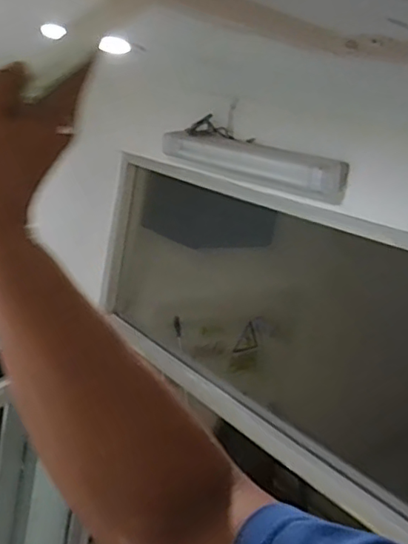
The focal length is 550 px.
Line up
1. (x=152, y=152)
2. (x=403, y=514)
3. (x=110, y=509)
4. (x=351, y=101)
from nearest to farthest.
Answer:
1. (x=110, y=509)
2. (x=351, y=101)
3. (x=403, y=514)
4. (x=152, y=152)

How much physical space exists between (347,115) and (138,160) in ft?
3.035

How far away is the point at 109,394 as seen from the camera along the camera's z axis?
36.2 cm

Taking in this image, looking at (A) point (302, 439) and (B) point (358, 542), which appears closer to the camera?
(B) point (358, 542)

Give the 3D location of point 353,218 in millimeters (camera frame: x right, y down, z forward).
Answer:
(360, -133, 1326)

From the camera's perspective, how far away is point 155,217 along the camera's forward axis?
8.866 feet

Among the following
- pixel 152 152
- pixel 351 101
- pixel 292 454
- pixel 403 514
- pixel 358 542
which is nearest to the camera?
pixel 358 542

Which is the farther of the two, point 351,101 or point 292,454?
point 292,454

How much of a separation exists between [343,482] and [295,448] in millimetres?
158

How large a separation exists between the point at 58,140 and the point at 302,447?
134.5cm

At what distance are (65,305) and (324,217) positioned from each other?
1.105m

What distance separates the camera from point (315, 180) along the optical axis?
4.204 ft

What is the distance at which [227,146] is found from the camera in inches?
59.04

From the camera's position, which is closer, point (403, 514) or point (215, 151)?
point (403, 514)

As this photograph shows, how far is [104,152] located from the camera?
1895 millimetres

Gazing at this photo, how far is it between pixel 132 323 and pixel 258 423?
2.105 feet

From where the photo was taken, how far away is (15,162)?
1.100 ft

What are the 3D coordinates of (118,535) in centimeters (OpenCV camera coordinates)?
(-5.1, 15.3, 35.7)

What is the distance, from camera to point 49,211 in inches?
73.02

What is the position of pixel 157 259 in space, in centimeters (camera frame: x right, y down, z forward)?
(-23.8, -7.7, 284.6)

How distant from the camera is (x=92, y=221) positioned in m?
1.952

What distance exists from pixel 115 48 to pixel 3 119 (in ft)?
1.670

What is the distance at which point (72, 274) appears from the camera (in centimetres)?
193.0
